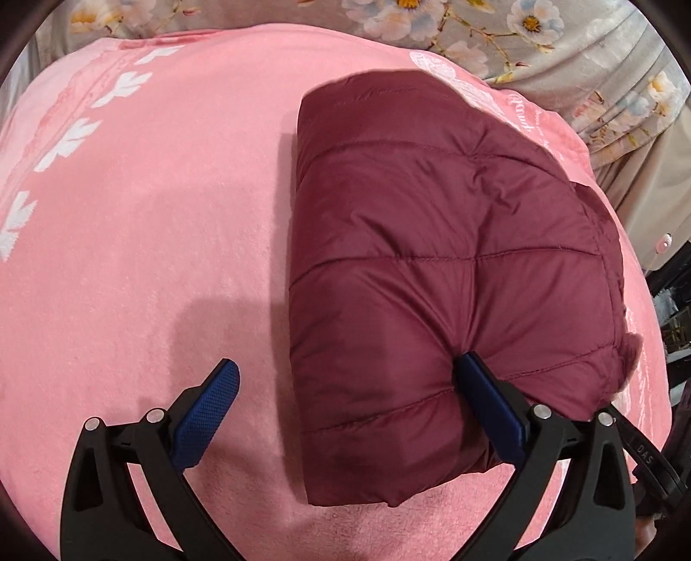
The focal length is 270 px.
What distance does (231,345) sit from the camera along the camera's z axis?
0.120m

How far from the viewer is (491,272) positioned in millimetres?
104

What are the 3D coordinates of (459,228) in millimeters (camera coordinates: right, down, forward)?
(51, -23, 111)

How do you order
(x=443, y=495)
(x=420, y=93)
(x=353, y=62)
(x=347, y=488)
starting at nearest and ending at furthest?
(x=347, y=488) < (x=443, y=495) < (x=420, y=93) < (x=353, y=62)

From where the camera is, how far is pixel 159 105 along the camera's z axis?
215 mm

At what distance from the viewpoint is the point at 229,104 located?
0.746 feet

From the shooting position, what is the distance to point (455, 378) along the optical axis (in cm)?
9.8

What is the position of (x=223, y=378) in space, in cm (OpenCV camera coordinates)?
(-5.0, 4.0, 9.5)

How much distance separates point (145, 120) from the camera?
199 mm

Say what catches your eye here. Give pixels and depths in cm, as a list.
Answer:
- folded maroon quilted puffer jacket (436, 268): 10.3 cm
- fluffy pink blanket (143, 242): 13.3 cm

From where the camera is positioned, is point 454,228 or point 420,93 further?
point 420,93

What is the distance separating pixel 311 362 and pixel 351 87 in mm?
180

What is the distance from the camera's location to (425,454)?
0.251 ft

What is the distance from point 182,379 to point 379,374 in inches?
3.75

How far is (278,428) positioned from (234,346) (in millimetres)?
45

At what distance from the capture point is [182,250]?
0.137 meters

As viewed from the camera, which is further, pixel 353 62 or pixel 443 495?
pixel 353 62

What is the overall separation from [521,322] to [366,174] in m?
0.096
